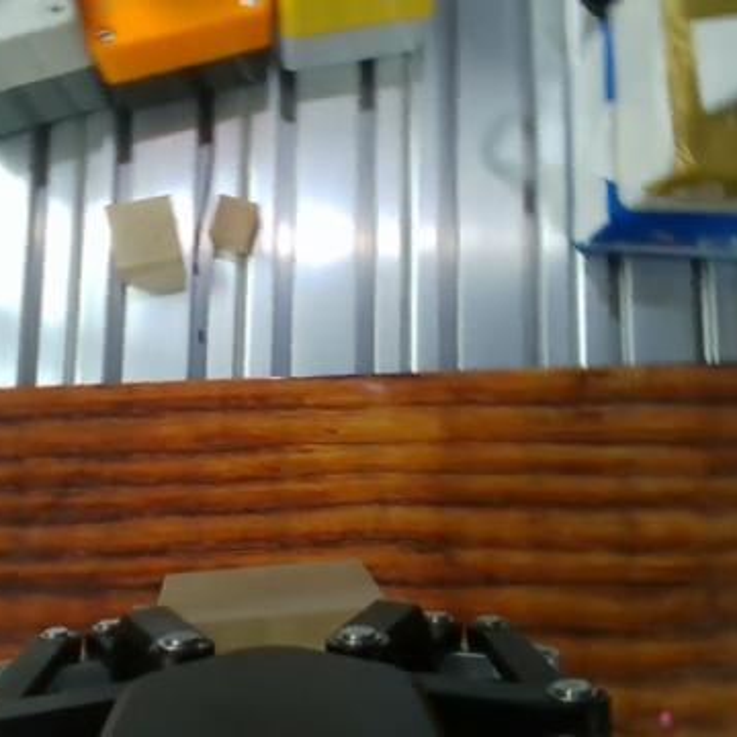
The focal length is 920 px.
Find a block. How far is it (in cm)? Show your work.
Location: (142, 222)
Opposite edges: (139, 202), (153, 291)
Span in pixels = √((153 - 139)² + (291 - 202)²) = 90 px
True span ≈ 4.2 cm
Distance = focal length × true span / span in pixels = 920 × 4.2 / 90 = 42.9 cm
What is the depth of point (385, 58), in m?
0.46
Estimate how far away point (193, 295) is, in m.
0.44
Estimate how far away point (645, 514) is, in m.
0.43
